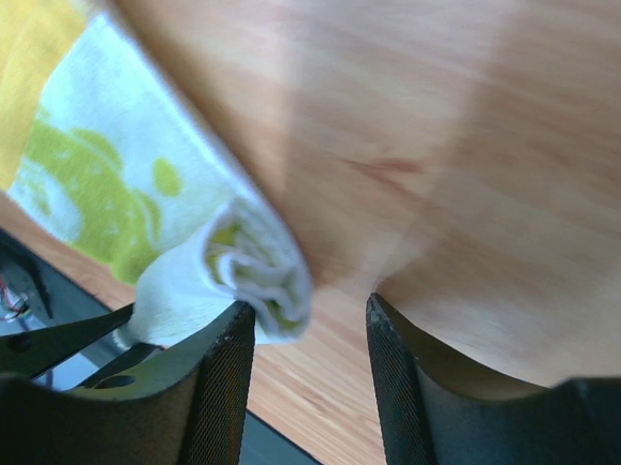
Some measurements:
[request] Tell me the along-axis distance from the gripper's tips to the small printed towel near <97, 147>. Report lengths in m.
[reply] 0.058 m
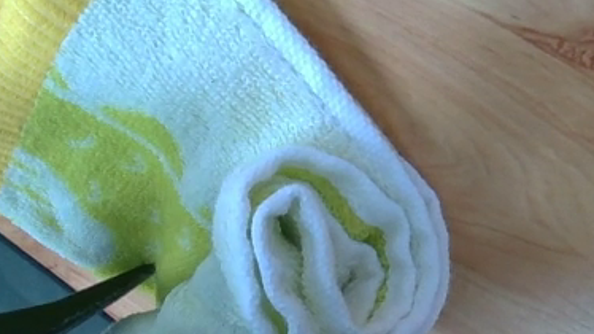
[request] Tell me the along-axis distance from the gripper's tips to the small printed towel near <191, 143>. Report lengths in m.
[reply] 0.023 m
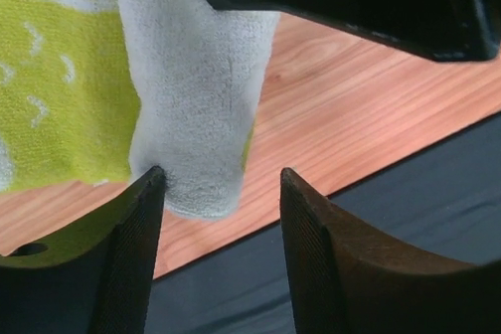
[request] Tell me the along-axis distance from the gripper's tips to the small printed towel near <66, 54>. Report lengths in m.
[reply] 0.017 m
